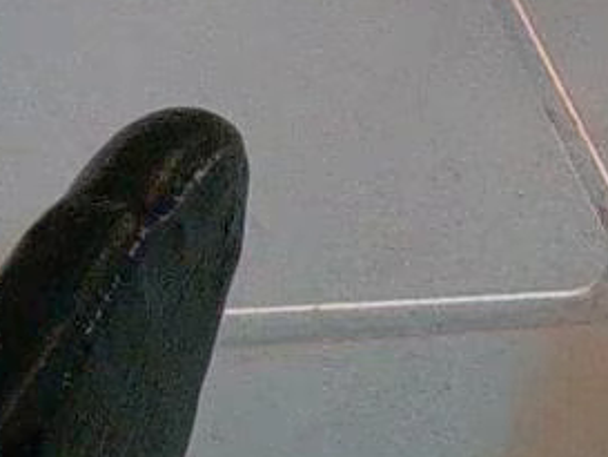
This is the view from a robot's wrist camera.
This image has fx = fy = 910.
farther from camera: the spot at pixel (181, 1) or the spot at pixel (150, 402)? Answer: spot at pixel (181, 1)
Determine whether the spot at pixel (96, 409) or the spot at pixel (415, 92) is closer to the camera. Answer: spot at pixel (96, 409)
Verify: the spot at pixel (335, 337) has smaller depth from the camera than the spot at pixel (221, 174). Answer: no
